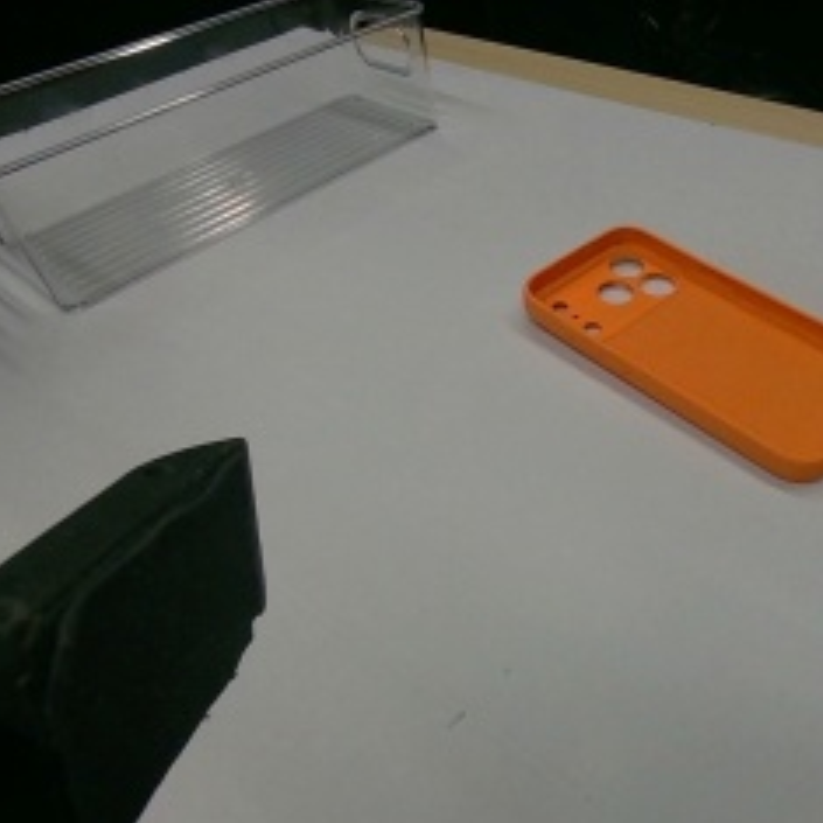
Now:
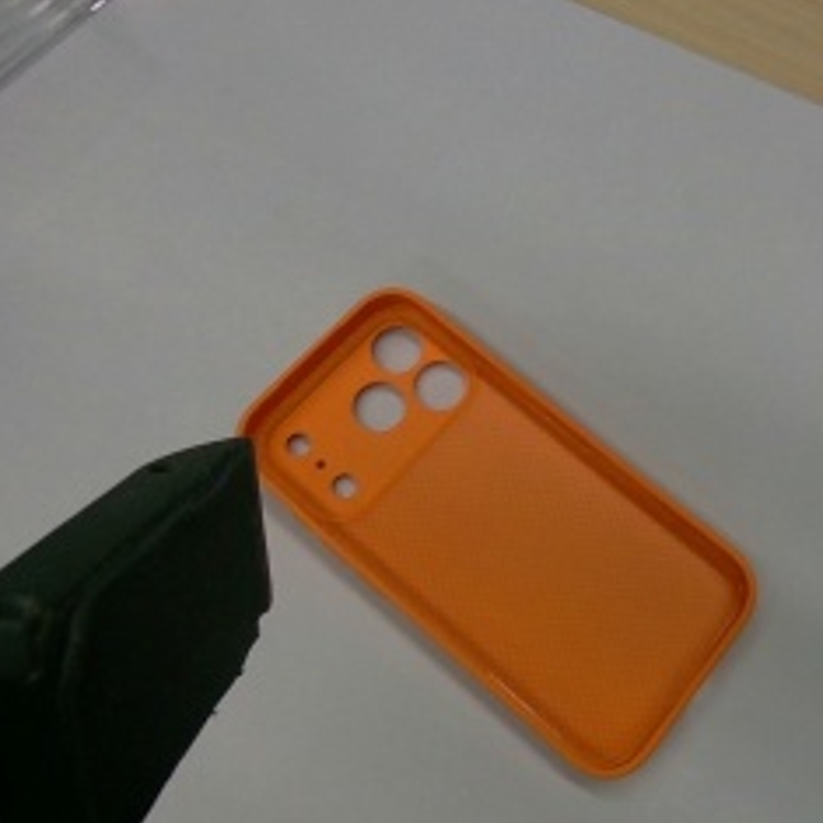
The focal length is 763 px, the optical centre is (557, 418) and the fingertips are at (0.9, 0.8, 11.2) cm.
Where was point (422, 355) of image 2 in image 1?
[643, 270]
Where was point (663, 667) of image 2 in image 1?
out of view
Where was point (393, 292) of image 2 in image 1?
[629, 228]
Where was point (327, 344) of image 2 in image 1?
[581, 253]
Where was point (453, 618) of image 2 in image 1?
[674, 393]
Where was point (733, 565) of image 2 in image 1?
out of view
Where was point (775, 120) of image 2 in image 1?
out of view
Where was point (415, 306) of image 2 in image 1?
[644, 238]
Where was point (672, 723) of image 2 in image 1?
out of view
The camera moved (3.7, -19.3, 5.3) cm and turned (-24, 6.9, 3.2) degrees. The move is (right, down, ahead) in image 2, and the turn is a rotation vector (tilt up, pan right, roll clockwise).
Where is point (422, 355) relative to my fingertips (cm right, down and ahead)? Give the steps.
Same point in image 1: (643, 270)
Lens distortion: small
With the camera's turn undone = (643, 270) rotated by (24, -6.9, -3.2) degrees = (537, -117)
Parallax in y = -117 − 355 = -472 px
Pixels from centre = -117 − 418 = -535 px
Depth = (focal length × move down − pixels from centre × move ahead) ÷ parallax = (763 × (-19.3) − (-535) × 5.3) ÷ (-472) = (-14725.9 − (-2835.5)) ÷ (-472) = -11890.4 ÷ (-472) = 25.2 cm
Right of the camera = (x − centre x) × depth ÷ focal length = (422 − 557) × 25.2 ÷ 763 = -4.5 cm
Down from the camera = (y − centre y) × depth ÷ focal length = (355 − 418) × 25.2 ÷ 763 = -2.1 cm
From the fingertips = (right, down, depth) − fingertips = (-4.5, -2.1, 25.2) − (0.9, 0.8, 11.2) = (-5.4, -2.9, 14.0) cm
Would closing now pinch that exact spot? no
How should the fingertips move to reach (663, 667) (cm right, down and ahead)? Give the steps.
Same point in image 1: out of view, so can't triangulate
Estimated depth ≈ 21.7 cm
Right of the camera = (x − centre x) × depth ÷ focal length = (663 − 557) × 21.7 ÷ 763 = 3.0 cm
Down from the camera = (y − centre y) × depth ÷ focal length = (667 − 418) × 21.7 ÷ 763 = 7.1 cm
From the fingertips = (right, down, depth) − fingertips = (3.0, 7.1, 21.7) − (0.9, 0.8, 11.2) = (2.1, 6.3, 10.5) cm
Would closing now pinch that exact spot? no
